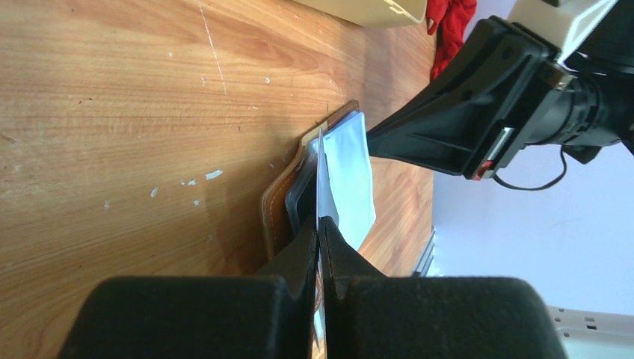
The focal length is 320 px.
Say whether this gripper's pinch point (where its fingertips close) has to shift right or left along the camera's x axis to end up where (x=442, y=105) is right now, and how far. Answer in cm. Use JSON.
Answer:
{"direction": "right", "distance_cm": 8.4}

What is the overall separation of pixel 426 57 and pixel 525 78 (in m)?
0.333

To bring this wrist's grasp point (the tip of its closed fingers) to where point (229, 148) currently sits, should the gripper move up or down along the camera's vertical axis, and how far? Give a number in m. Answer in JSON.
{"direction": "up", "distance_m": 0.033}

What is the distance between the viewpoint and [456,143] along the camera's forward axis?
0.237m

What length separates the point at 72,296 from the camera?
8.4cm

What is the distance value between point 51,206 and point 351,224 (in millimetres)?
174

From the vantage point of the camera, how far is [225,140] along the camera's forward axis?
13.0cm

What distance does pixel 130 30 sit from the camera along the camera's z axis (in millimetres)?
93

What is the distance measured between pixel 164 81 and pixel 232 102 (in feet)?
0.104

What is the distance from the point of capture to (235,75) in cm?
13.2

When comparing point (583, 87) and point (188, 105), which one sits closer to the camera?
point (188, 105)

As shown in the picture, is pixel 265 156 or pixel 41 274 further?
pixel 265 156

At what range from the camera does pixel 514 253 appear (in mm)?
669

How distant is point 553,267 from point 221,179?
0.737m

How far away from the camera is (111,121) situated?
90 mm

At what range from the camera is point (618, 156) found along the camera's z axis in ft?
1.848

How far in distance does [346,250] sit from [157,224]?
0.204 feet

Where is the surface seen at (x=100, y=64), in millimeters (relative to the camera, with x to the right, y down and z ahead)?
(-60, -32, 86)

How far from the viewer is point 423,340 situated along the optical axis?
31mm

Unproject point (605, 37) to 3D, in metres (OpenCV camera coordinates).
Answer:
(0.195, -0.100, 0.221)

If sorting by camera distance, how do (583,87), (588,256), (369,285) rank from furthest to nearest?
(588,256)
(583,87)
(369,285)

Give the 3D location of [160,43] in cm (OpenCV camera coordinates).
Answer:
(-5.1, -4.4, 10.1)

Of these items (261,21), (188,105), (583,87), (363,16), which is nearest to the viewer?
(188,105)

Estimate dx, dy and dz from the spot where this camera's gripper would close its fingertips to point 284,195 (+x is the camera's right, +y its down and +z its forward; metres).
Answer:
(-0.018, -0.012, 0.011)

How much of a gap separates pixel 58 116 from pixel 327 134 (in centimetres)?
13.8

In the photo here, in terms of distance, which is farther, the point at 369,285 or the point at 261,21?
the point at 261,21

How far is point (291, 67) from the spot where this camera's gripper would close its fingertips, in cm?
8.2
